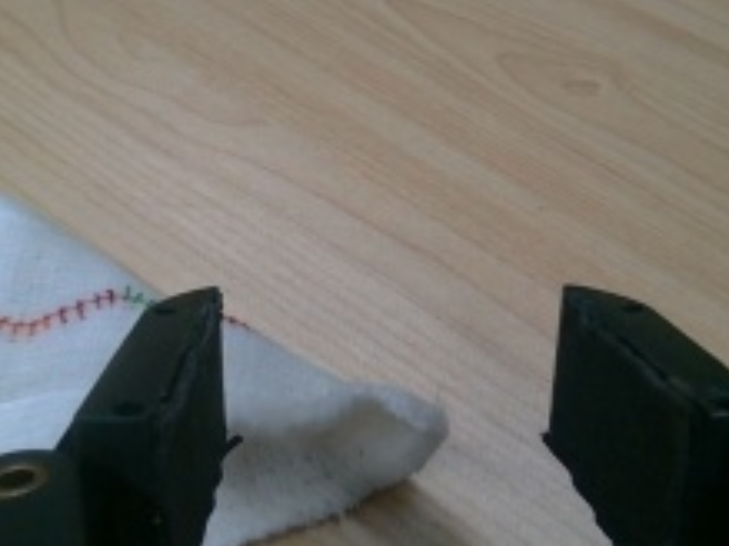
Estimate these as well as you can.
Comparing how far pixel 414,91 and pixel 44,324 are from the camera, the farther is pixel 414,91.
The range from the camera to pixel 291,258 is 16.2 centimetres.
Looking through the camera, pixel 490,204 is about 17.4 centimetres away.
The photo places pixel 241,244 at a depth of 16.3 centimetres.
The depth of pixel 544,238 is 17.0 centimetres.
